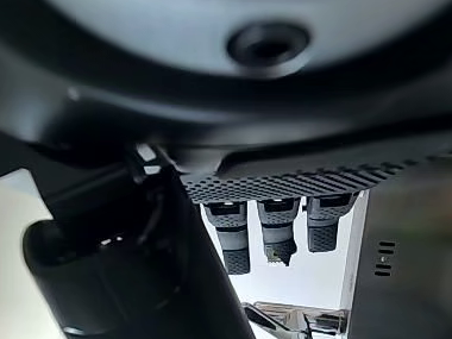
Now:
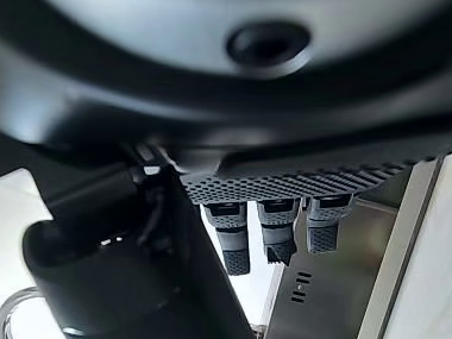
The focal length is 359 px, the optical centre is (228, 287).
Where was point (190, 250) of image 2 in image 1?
on the gripper
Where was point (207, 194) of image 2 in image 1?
on the gripper
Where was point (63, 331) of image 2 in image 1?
on the gripper
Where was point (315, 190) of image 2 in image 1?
on the gripper
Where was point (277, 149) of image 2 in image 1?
on the gripper
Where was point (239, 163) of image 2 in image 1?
on the gripper
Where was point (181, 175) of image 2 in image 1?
on the gripper
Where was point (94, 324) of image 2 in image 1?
on the gripper
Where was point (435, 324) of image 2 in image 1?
out of view
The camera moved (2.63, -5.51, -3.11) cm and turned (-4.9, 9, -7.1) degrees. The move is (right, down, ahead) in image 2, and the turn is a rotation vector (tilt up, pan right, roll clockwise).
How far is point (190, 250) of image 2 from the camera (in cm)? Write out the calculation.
Match in image 1: it moves with the camera, so can't triangulate
Estimated depth ≈ 6.5 cm
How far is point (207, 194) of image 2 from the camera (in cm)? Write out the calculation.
Match in image 1: it moves with the camera, so can't triangulate
Estimated depth ≈ 9.4 cm
